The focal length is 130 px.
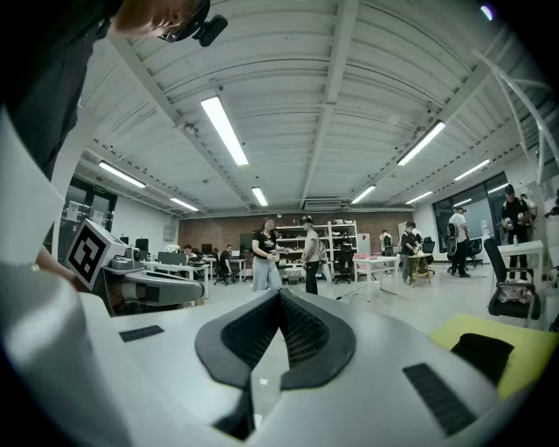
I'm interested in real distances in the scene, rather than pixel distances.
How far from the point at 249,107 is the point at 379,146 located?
241.5cm

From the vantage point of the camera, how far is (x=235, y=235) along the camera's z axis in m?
4.762

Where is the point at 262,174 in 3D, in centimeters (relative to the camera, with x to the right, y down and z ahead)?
(-46.4, -124.6, 312.1)

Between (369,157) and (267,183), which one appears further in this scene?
(267,183)

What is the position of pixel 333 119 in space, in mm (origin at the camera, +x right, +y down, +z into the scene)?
(777, -1585, 1600)

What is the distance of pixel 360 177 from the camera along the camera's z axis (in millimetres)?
3221

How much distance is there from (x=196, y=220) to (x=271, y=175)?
3888mm

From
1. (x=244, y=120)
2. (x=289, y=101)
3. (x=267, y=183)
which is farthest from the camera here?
(x=267, y=183)

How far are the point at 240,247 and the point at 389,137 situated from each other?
5.116 metres

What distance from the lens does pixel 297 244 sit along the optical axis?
4452 mm

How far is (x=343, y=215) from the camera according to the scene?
4.836 metres

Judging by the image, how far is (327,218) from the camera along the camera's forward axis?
4.854 meters

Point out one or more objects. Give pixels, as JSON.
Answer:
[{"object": "bag", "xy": [482, 354]}]

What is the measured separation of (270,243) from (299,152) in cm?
180.7

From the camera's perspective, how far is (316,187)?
3.849 meters

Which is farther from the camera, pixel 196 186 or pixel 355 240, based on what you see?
pixel 355 240

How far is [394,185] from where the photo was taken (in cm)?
340.0

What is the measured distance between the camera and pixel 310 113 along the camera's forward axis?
1523 mm
